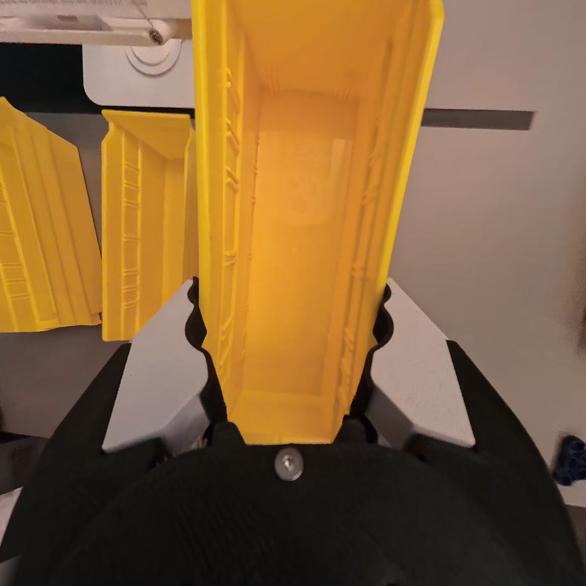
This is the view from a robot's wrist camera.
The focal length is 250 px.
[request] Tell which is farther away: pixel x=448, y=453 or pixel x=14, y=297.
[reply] pixel x=14, y=297
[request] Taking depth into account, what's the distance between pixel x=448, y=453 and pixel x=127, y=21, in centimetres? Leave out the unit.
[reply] 39.2
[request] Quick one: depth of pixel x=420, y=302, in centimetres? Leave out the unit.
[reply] 38.0
